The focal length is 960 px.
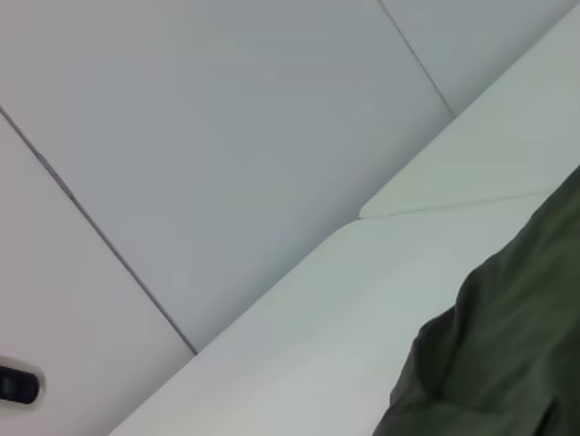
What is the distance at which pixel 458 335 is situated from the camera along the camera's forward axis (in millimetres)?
565

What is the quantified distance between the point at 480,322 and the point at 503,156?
0.293 meters

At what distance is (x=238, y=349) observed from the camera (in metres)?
0.837

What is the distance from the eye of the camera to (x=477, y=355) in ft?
1.747

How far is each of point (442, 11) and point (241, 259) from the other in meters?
0.365

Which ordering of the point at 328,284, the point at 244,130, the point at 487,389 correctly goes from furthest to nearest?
the point at 244,130, the point at 328,284, the point at 487,389

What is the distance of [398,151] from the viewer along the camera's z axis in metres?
1.030

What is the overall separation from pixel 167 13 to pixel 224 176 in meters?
0.166

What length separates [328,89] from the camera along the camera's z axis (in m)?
0.998

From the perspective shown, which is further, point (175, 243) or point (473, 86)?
point (473, 86)

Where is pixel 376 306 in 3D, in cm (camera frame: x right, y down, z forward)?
(6.4, 6.6, 71.1)

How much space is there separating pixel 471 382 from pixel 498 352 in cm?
2.5

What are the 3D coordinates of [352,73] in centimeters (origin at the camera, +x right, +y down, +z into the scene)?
(6.6, -15.3, 101.1)

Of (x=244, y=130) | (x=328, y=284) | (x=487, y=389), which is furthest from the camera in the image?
(x=244, y=130)

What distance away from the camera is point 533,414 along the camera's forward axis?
42.4 centimetres

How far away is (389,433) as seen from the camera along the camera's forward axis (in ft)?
1.556

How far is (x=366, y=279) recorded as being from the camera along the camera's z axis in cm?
77.3

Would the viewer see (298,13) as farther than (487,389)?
Yes

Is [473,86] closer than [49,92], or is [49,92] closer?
[49,92]

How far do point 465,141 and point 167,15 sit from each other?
0.314m

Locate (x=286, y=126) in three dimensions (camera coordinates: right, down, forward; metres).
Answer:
(-0.004, -0.093, 0.976)

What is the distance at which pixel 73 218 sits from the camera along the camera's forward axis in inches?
34.90

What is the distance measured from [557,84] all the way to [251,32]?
308 mm
